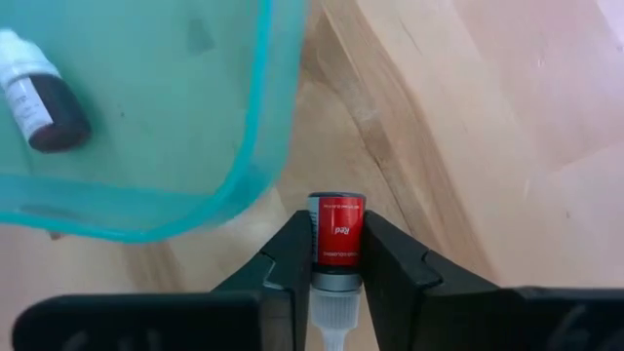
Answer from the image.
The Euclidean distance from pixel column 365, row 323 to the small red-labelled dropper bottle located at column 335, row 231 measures 0.034 m.
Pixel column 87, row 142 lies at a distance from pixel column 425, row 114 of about 0.115 m.
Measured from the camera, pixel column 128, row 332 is 0.037 m away.
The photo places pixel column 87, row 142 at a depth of 0.109 m.
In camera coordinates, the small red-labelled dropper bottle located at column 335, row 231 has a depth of 0.090 m.
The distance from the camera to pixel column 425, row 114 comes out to 0.102 m.
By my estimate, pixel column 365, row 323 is 0.101 m from the camera.
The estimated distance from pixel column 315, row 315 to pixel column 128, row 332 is 0.064 m.
